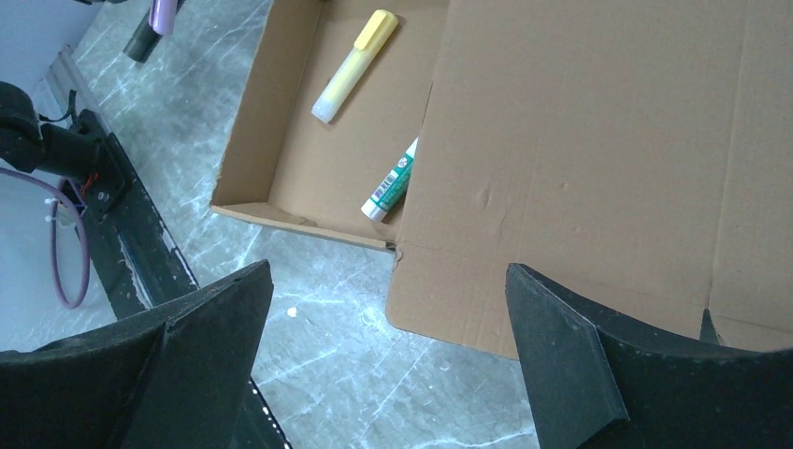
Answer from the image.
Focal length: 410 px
In the pointing direction, the distance still to close between the jaws and the green-and-white glue stick at column 392, row 189 is 0.15 metres.
